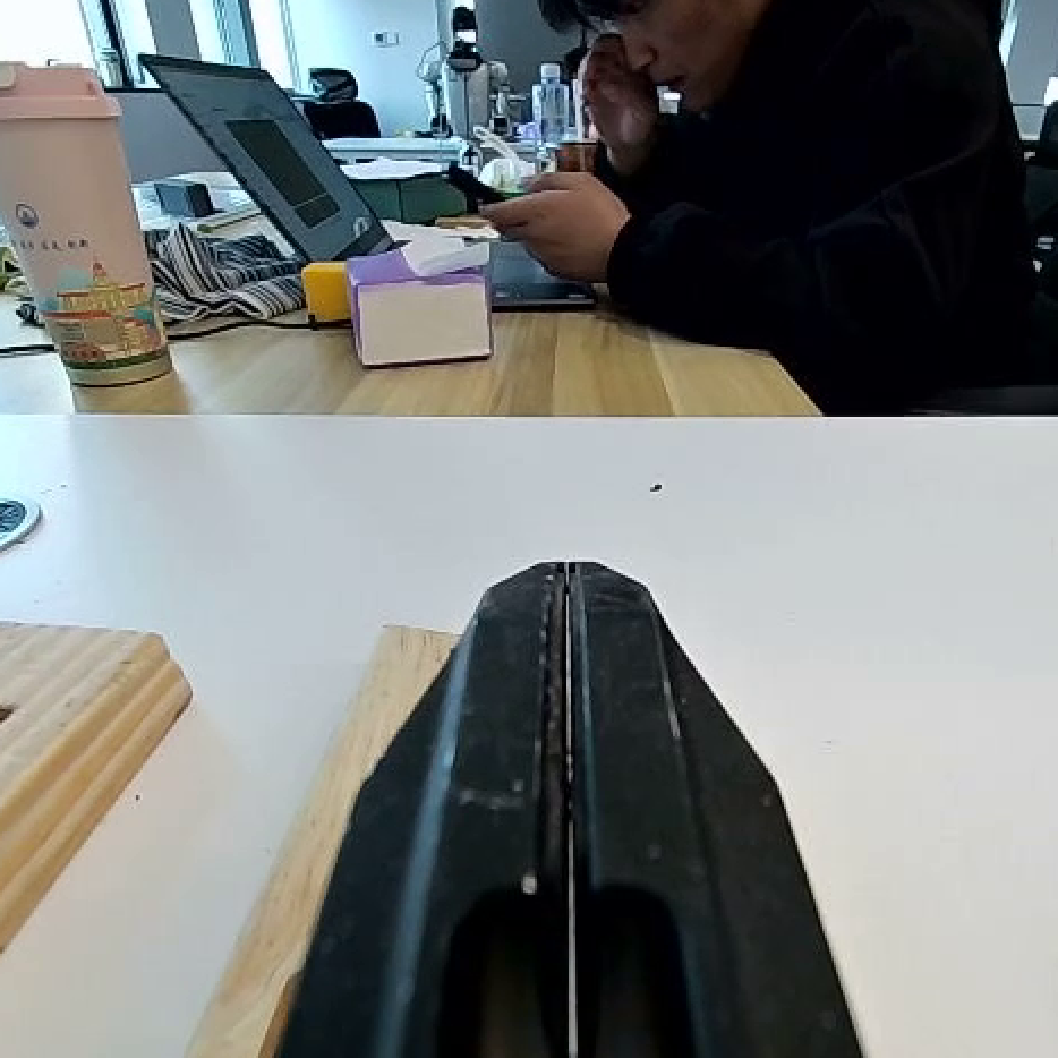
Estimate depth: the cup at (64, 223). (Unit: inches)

The cup at (64, 223) sits about 16.0in away.

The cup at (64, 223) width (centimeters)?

It's about 7.6cm across.

